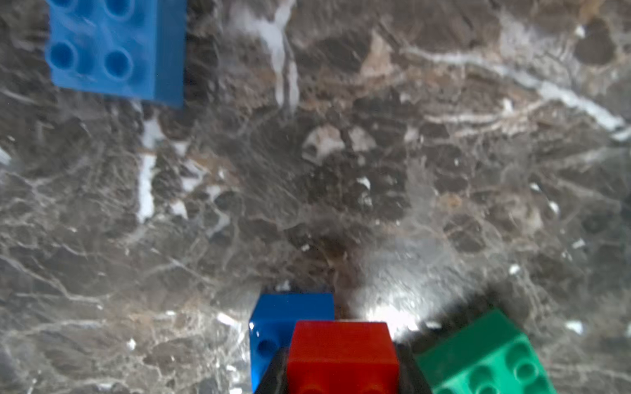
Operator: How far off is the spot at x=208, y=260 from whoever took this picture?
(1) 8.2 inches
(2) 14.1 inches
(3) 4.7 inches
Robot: (3)
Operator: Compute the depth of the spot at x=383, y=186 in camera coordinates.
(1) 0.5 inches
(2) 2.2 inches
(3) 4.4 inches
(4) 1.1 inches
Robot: (3)
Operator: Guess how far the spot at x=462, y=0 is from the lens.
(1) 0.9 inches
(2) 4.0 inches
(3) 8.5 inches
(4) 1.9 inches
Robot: (2)
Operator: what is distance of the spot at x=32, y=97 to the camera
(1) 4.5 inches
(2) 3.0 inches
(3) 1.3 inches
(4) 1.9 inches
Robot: (1)
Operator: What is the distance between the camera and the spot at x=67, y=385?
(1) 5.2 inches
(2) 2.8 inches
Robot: (1)
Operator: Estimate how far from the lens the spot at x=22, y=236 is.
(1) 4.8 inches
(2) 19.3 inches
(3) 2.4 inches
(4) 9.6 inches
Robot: (1)
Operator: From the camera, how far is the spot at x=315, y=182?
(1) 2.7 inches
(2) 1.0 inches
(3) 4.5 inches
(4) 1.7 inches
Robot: (3)
